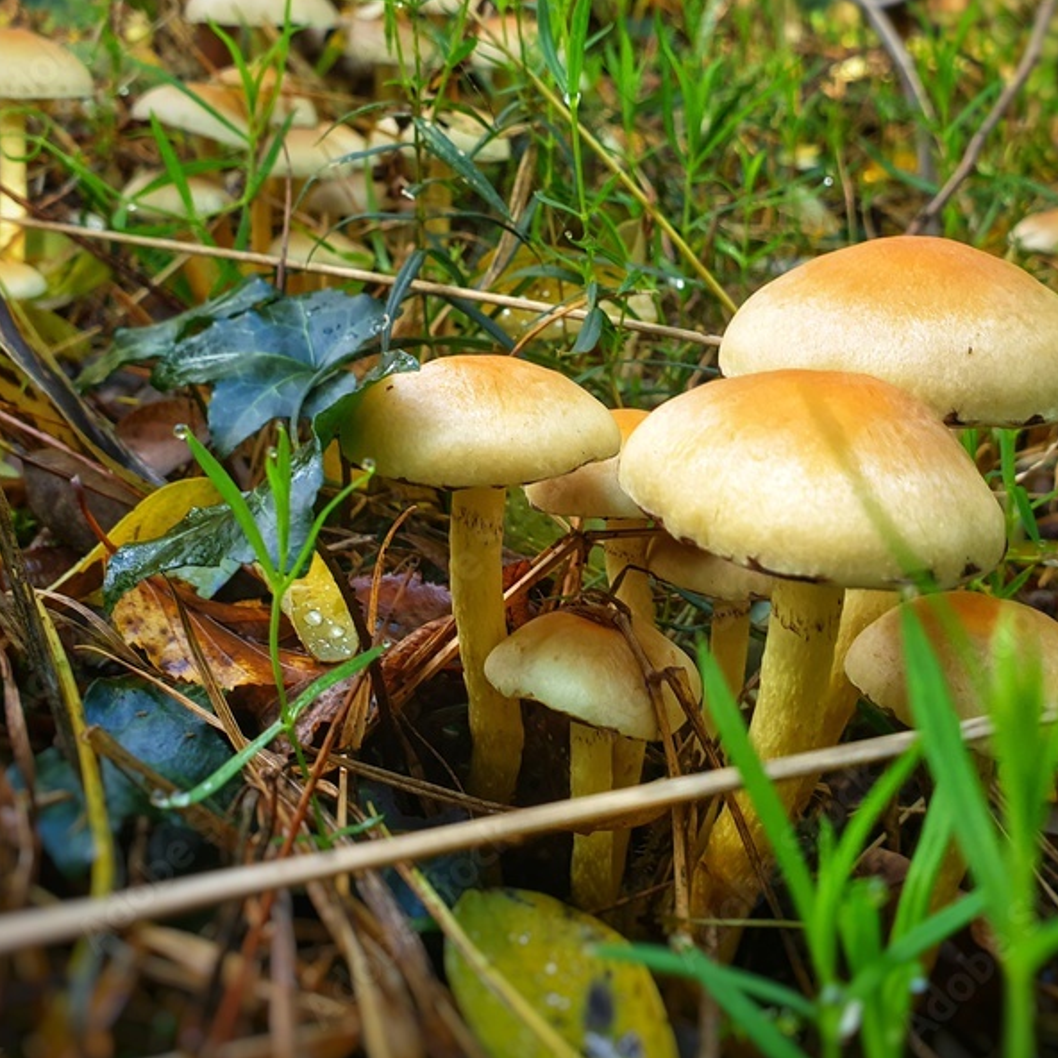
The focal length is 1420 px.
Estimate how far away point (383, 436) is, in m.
0.189
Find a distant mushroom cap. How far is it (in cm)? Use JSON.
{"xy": [924, 329], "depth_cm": 18.8}
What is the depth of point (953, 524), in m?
0.163
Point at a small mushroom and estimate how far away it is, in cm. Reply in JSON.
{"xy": [808, 531], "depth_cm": 15.9}
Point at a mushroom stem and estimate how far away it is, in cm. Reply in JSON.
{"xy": [772, 737], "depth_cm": 19.8}
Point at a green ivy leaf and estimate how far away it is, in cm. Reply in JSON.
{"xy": [276, 361], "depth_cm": 22.0}
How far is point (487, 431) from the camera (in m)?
0.182
